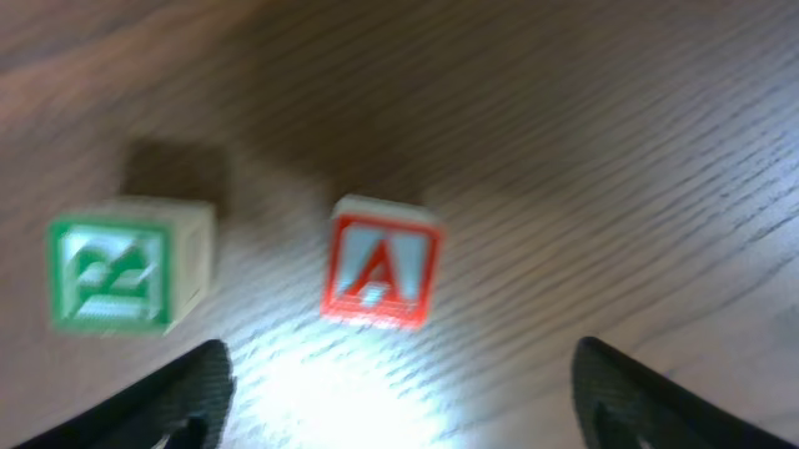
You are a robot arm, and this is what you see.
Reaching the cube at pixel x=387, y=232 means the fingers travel 0.2 cm to the left, 2.3 cm up and 2.6 cm forward.
